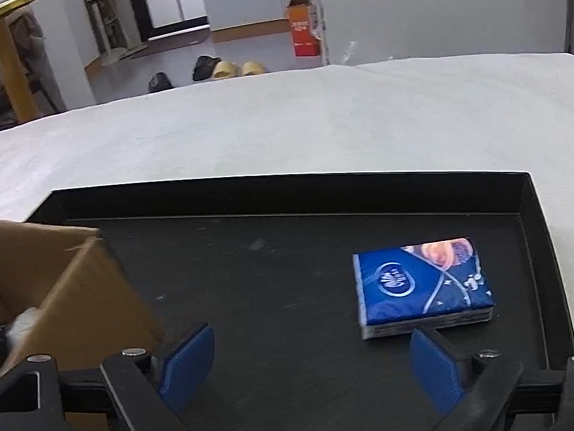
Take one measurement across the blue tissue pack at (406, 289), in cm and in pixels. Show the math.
True span ≈ 7.0 cm
Edges: (357, 297), (486, 277)
Apparent span = √((486 - 357)² + (297 - 277)²) = 131 px
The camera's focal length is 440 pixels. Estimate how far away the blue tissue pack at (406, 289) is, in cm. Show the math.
Depth = focal length × true span / apparent span = 440 × 7.0 / 131 = 23.5 cm
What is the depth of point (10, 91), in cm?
98.4
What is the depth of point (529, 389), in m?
0.082
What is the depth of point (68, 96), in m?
1.569
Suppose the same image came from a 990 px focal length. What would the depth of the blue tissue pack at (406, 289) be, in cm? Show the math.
Depth = focal length × true span / apparent span = 990 × 7.0 / 131 = 52.9 cm
